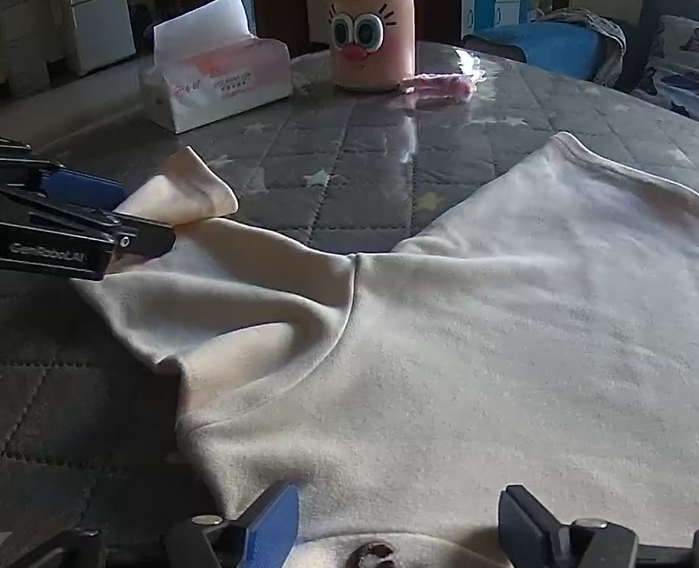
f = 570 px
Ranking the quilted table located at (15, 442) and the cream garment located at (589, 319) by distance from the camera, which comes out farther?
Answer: cream garment
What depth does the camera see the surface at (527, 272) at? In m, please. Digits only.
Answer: 0.27
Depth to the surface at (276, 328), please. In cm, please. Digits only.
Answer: 23
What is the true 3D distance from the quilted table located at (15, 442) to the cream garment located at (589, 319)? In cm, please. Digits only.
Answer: 26
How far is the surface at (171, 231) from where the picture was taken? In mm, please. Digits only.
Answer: 296
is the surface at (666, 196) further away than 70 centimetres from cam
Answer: No
